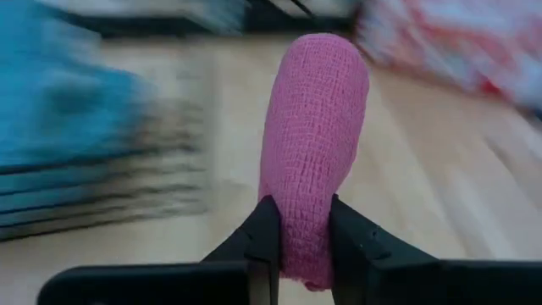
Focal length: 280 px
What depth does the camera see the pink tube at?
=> 100 mm
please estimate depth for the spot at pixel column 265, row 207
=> 90 mm
